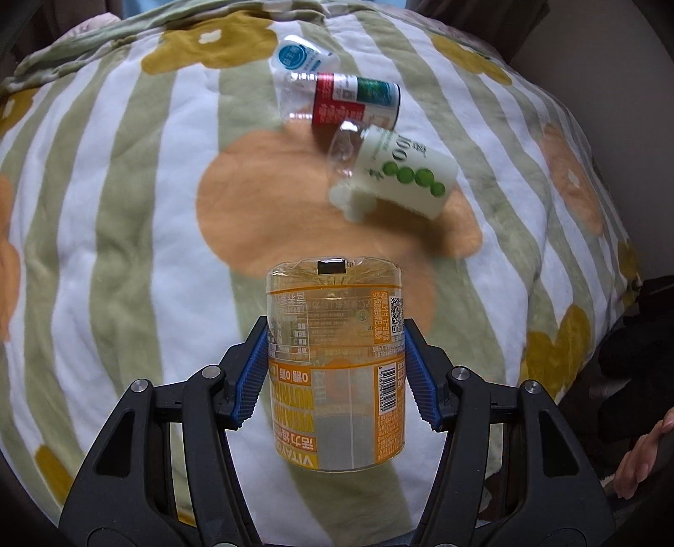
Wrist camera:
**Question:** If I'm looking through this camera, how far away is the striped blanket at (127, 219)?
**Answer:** 0.179 m

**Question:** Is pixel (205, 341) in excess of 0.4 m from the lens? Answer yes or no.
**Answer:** No

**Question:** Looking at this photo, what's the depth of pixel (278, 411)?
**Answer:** 0.086 m

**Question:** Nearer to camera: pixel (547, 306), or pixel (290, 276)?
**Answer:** Pixel (290, 276)

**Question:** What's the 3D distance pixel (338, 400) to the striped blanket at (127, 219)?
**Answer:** 0.234 m

